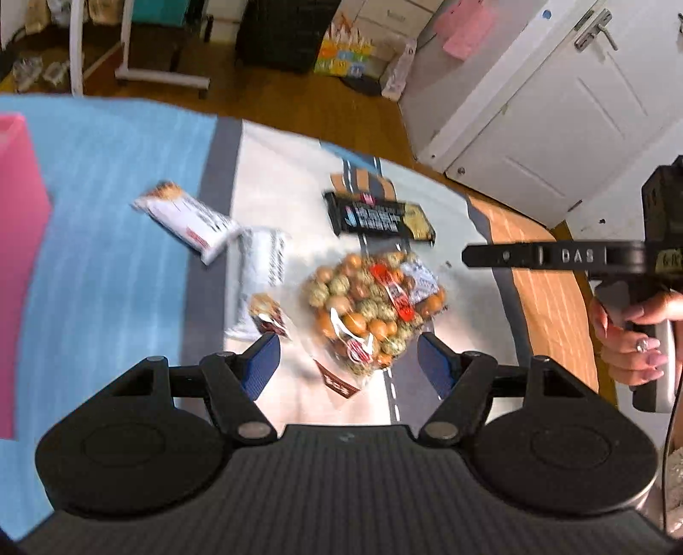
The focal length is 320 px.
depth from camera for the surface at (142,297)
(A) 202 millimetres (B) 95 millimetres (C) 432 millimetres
A
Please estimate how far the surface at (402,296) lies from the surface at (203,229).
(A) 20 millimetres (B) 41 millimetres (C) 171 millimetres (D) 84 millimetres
C
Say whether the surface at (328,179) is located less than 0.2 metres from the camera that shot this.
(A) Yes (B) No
B
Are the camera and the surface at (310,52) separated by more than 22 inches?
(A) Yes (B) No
A
